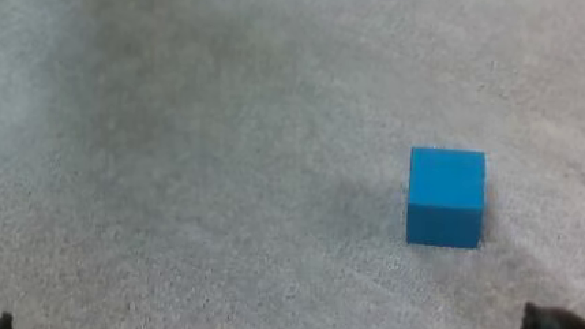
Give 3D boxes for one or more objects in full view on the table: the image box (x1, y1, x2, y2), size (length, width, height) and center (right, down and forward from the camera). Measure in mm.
- blue cube: [406, 147, 485, 248], [41, 40, 37], [86, 21, 482] mm

